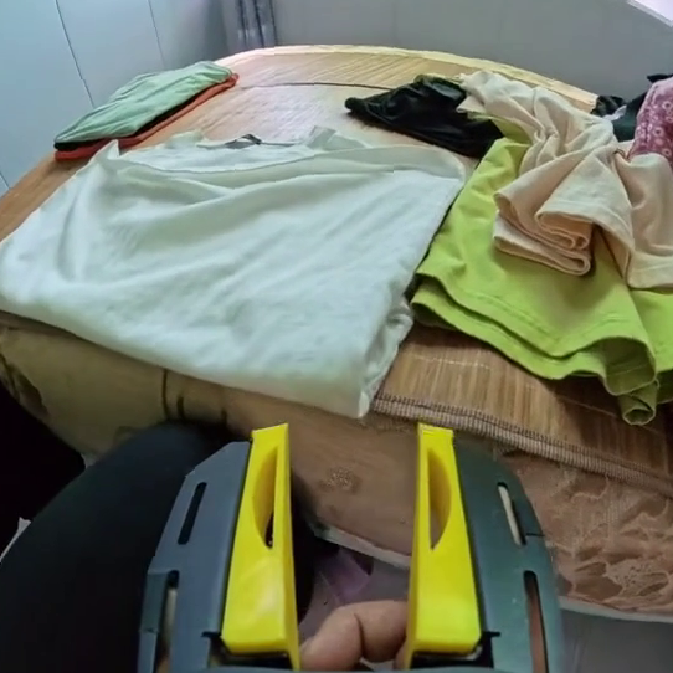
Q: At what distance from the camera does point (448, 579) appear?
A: ~6 cm
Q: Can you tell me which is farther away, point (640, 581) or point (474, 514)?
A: point (640, 581)
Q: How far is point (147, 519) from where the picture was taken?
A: ~13 cm
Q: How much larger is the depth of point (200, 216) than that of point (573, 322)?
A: ~11 cm
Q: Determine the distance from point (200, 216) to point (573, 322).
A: ~32 cm
